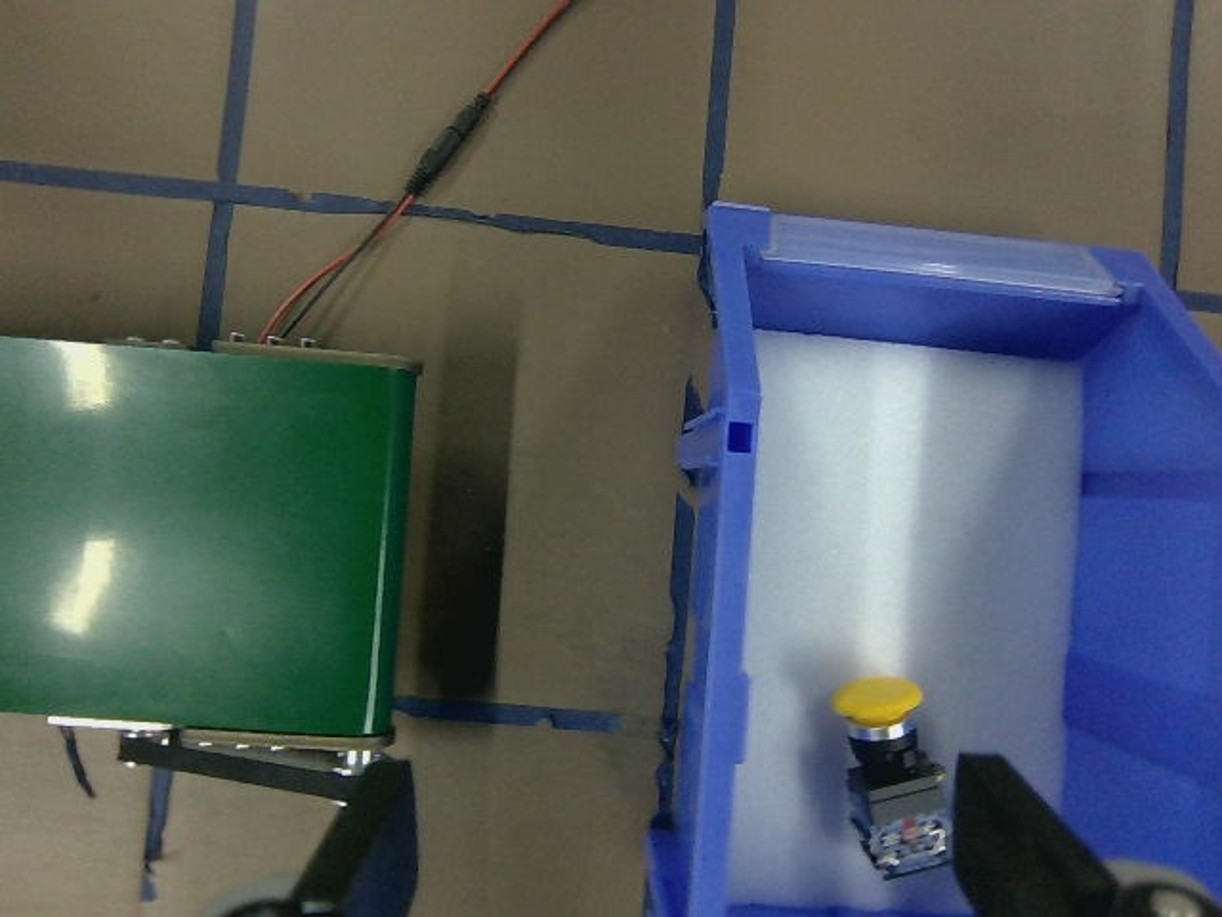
- Estimate depth: the yellow-capped button. Measure in m.
= 0.383
- how long the yellow-capped button in real life
Measure in m.
= 0.037
